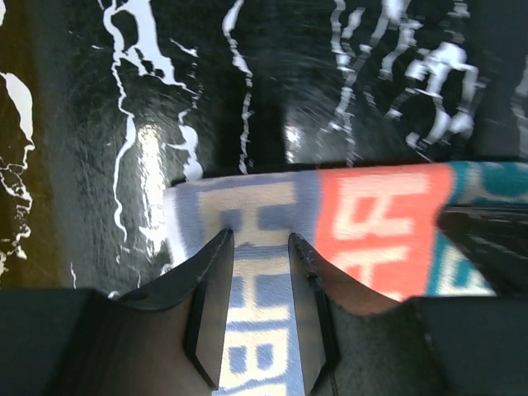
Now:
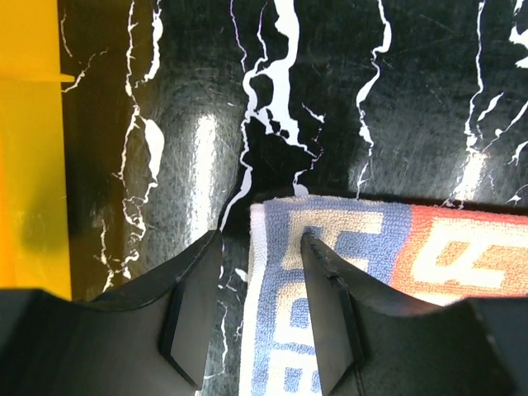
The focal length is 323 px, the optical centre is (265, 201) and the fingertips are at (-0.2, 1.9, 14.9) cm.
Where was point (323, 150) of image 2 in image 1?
[201, 86]
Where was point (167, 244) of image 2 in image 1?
[61, 213]
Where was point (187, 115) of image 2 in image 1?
[51, 64]
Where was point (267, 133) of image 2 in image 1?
[141, 74]
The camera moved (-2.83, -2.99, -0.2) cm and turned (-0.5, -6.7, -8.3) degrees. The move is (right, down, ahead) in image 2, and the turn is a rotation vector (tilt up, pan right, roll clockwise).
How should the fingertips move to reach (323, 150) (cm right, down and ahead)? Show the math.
Same point in image 1: (201, 86)
Lens distortion: small
With the camera's turn undone = (201, 86) rotated by (0.5, 6.7, 8.3) degrees = (256, 79)
Shift in y = 79 - 150 = -71 px
Pixels from centre = 79 - 201 = -122 px
Depth = (focal length * move down - pixels from centre * move ahead) / shift = (323 * (-2.99) - (-122) * (-0.2)) / (-71) = (-965.77 - 24.4) / (-71) = -990.17 / (-71) = 13.9 cm
Right of the camera = (x - centre x) * depth / focal length = (323 - 265) * 13.9 / 323 = 2.5 cm
Down from the camera = (y - centre y) * depth / focal length = (150 - 201) * 13.9 / 323 = -2.2 cm
Offset = (right, down, depth) - fingertips = (2.5, -2.2, 13.9) - (-0.2, 1.9, 14.9) = (2.7, -4.1, -1.0) cm
Between the fingers? no
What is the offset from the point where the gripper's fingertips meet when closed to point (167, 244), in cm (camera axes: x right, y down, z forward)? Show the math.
Same point in image 1: (61, 213)
Lens distortion: small
With the camera's turn undone = (61, 213) rotated by (0.5, 6.7, 8.3) degrees = (111, 184)
Shift in y = 184 - 244 = -60 px
Pixels from centre = 184 - 201 = -17 px
Depth = (focal length * move down - pixels from centre * move ahead) / shift = (323 * (-2.99) - (-17) * (-0.2)) / (-60) = (-965.77 - 3.4) / (-60) = -969.17 / (-60) = 16.2 cm
Right of the camera = (x - centre x) * depth / focal length = (167 - 265) * 16.2 / 323 = -4.9 cm
Down from the camera = (y - centre y) * depth / focal length = (244 - 201) * 16.2 / 323 = 2.2 cm
Offset = (right, down, depth) - fingertips = (-4.9, 2.2, 16.2) - (-0.2, 1.9, 14.9) = (-4.7, 0.3, 1.3) cm
Between the fingers? maybe
